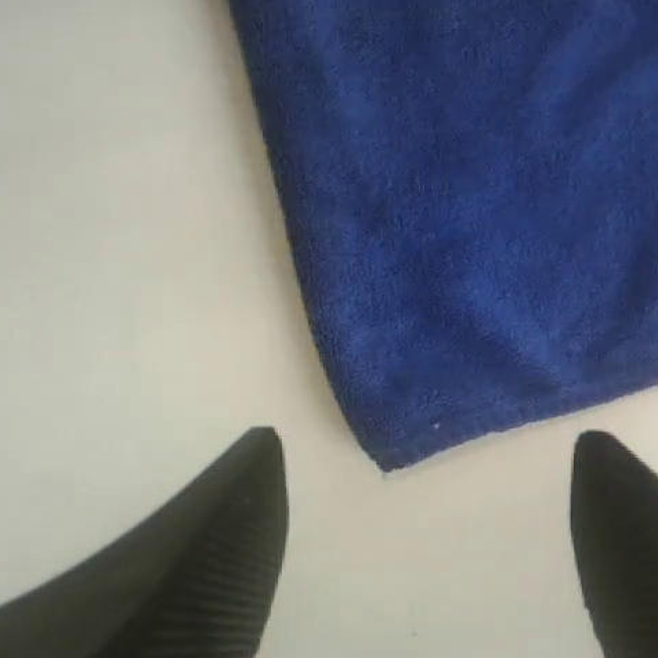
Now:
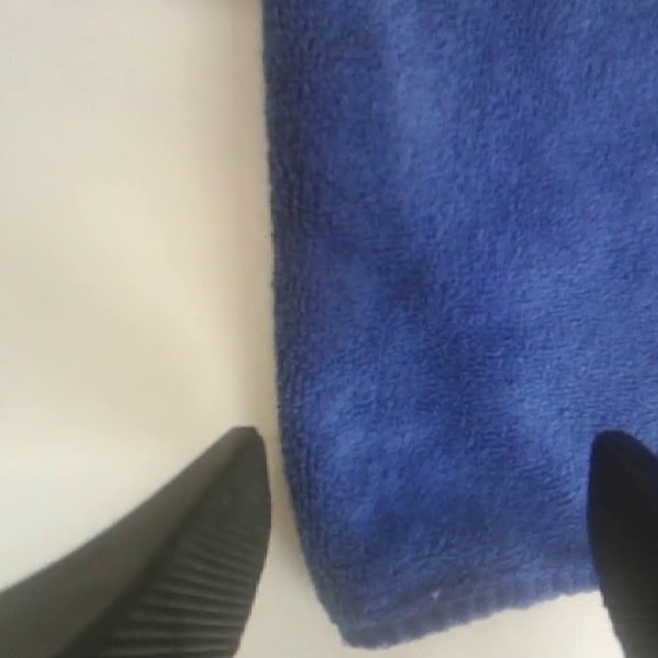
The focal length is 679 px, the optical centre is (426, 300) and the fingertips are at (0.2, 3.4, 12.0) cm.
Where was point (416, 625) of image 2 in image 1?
[427, 447]
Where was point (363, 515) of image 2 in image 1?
[378, 381]
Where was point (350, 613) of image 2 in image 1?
[380, 444]
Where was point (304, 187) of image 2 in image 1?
[294, 167]
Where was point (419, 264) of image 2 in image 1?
[380, 206]
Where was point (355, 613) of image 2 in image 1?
[384, 443]
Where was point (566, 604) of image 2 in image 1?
[533, 431]
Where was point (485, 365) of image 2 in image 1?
[441, 268]
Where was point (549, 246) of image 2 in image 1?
[467, 179]
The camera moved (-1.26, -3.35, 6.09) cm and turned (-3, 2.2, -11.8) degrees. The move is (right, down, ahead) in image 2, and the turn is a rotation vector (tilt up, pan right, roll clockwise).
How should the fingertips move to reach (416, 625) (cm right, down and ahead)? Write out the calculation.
In image 1: (427, 447)
Lens distortion: small
With the camera's turn undone = (427, 447) rotated by (3, -2.2, 11.8) degrees = (375, 405)
Disparity in y = 405 - 625 = -220 px
Pixels from centre = 405 - 300 = 105 px
Depth = (focal length * move down - pixels from centre * move ahead) / disparity = (679 * (-3.35) - 105 * 6.09) / (-220) = (-2274.65 - 639.45) / (-220) = -2914.1 / (-220) = 13.2 cm
Right of the camera = (x - centre x) * depth / focal length = (416 - 426) * 13.2 / 679 = -0.2 cm
Down from the camera = (y - centre y) * depth / focal length = (625 - 300) * 13.2 / 679 = 6.3 cm
From the fingertips = (right, down, depth) - fingertips = (-0.2, 6.3, 13.2) - (0.2, 3.4, 12.0) = (-0.4, 2.9, 1.2) cm
If I closed now, would that point be between the fingertips? no
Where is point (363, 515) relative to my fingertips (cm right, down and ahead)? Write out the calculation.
In image 1: (378, 381)
Lens distortion: small
With the camera's turn undone = (378, 381) rotated by (3, -2.2, 11.8) degrees = (340, 331)
Disparity in y = 331 - 515 = -184 px
Pixels from centre = 331 - 300 = 31 px
Depth = (focal length * move down - pixels from centre * move ahead) / disparity = (679 * (-3.35) - 31 * 6.09) / (-184) = (-2274.65 - 188.79) / (-184) = -2463.44 / (-184) = 13.4 cm
Right of the camera = (x - centre x) * depth / focal length = (363 - 426) * 13.4 / 679 = -1.2 cm
Down from the camera = (y - centre y) * depth / focal length = (515 - 300) * 13.4 / 679 = 4.2 cm
From the fingertips = (right, down, depth) - fingertips = (-1.2, 4.2, 13.4) - (0.2, 3.4, 12.0) = (-1.4, 0.8, 1.4) cm
If I closed now, would that point be between the fingertips? maybe
